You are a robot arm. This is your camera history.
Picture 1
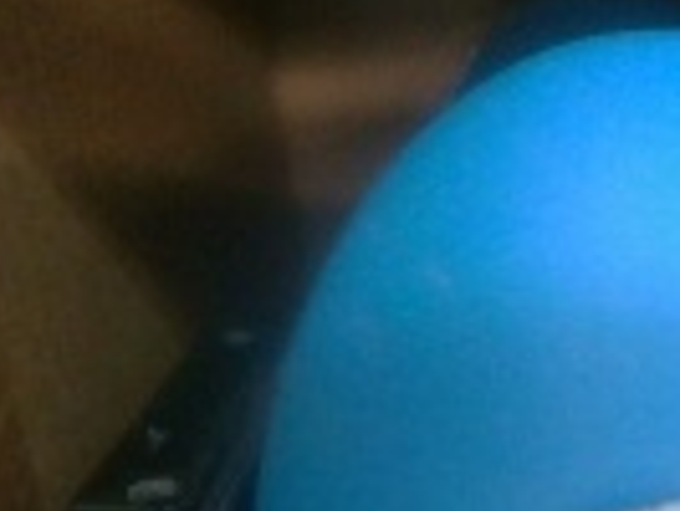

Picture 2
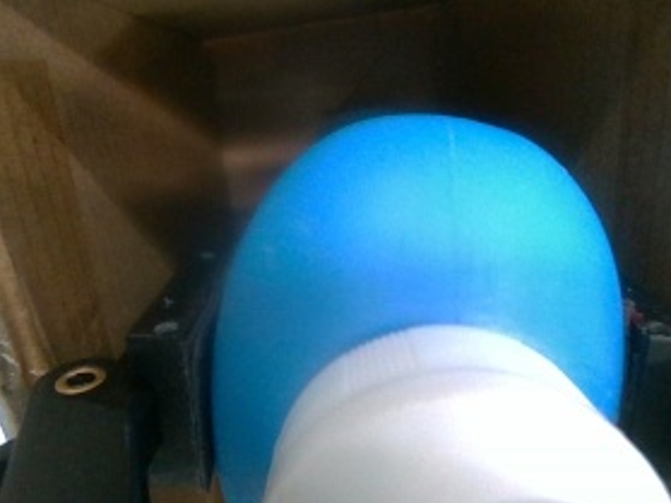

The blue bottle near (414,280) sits 67 mm from the camera.
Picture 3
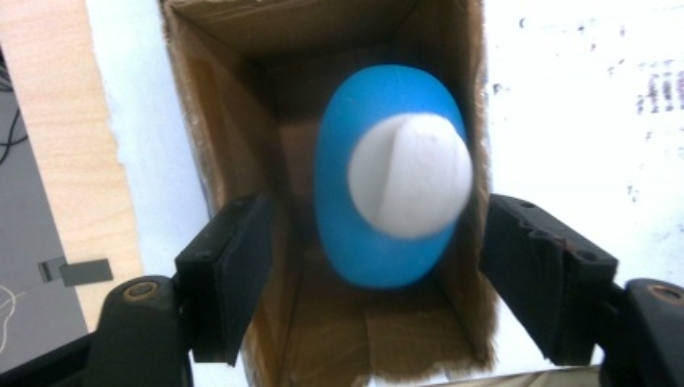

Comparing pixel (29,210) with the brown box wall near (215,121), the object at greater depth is pixel (29,210).
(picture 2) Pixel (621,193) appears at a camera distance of 88 mm.
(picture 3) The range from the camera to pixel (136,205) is 289 mm.
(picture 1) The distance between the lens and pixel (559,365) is 63 mm.
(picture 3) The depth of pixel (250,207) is 93 mm.
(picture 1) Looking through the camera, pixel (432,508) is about 66 mm away.
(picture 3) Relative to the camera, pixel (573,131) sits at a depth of 282 mm.
